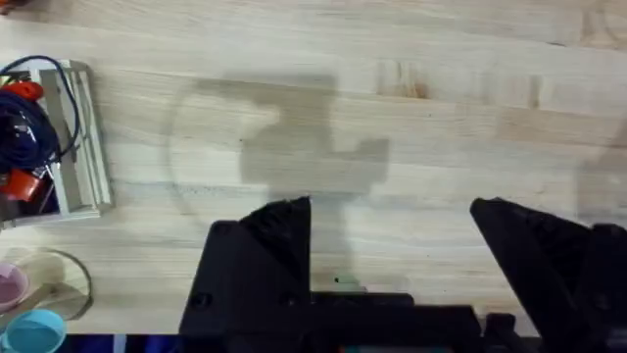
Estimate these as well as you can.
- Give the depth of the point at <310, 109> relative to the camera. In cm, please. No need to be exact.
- It's 48 cm away.
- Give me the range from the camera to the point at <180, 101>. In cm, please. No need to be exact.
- 46 cm from the camera.
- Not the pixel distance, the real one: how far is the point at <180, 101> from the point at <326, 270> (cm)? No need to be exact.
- 31 cm
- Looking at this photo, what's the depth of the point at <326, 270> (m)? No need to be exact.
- The point at <326, 270> sits about 0.52 m away.
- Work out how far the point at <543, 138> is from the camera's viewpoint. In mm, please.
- Close to 519 mm.
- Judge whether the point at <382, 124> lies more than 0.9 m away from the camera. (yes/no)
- No
